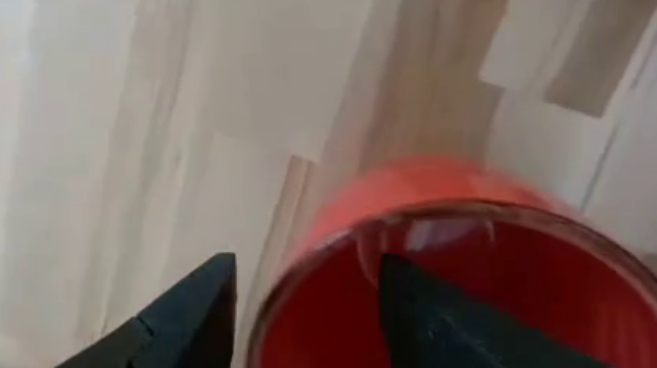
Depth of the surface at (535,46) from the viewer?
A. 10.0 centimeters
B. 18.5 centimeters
B
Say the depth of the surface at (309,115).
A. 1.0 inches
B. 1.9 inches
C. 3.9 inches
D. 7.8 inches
D
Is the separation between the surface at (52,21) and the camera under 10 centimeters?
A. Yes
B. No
B
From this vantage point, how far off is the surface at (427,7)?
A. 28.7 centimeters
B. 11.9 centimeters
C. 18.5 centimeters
C
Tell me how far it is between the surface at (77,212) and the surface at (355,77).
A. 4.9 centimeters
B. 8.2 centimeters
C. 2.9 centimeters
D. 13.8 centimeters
D
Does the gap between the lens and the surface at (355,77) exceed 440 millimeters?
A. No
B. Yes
A
